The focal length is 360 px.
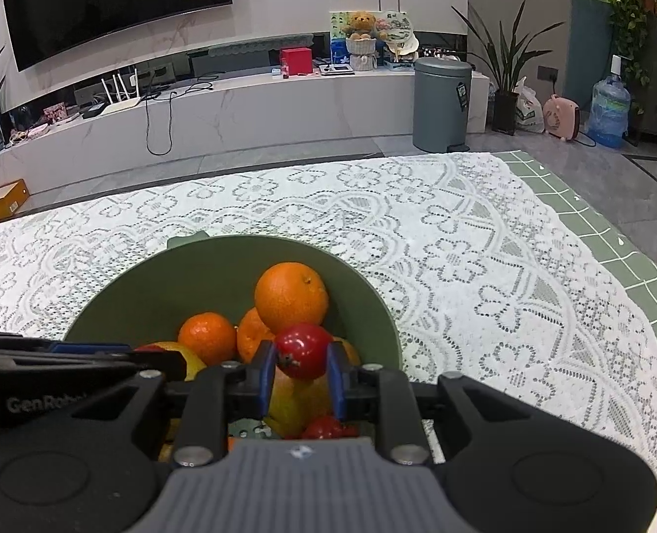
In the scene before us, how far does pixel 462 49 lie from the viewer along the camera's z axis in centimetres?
167.4

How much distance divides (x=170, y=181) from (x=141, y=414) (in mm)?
1588

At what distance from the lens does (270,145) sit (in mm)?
1642

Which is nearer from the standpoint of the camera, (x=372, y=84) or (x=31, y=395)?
(x=31, y=395)

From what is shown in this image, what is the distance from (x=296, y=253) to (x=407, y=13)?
1.859 meters

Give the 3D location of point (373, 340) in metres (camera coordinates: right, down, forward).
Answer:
(0.026, 0.042, 0.207)

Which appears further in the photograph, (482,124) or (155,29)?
(482,124)

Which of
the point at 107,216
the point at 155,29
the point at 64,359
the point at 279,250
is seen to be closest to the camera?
the point at 64,359

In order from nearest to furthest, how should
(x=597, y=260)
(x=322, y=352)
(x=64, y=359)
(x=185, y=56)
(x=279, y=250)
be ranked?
(x=64, y=359) → (x=322, y=352) → (x=279, y=250) → (x=597, y=260) → (x=185, y=56)

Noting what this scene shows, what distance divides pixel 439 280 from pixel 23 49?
2.204 metres

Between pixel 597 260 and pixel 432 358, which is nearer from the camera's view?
pixel 432 358

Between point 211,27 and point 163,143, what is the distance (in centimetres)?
62.9

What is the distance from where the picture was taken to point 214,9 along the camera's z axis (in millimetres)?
1388

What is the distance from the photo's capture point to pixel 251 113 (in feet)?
5.040

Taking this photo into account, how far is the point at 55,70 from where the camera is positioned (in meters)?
1.371

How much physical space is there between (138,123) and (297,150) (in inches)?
30.05

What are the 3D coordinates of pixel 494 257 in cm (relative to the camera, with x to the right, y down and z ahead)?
(17.1, -0.9, 35.2)

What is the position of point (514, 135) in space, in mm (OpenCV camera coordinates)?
(1010, -694, 1720)

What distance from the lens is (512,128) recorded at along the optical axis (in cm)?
172.2

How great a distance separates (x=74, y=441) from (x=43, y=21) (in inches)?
84.57

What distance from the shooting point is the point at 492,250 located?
1.181 feet

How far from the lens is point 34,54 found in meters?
1.208

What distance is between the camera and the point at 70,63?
1.369 m
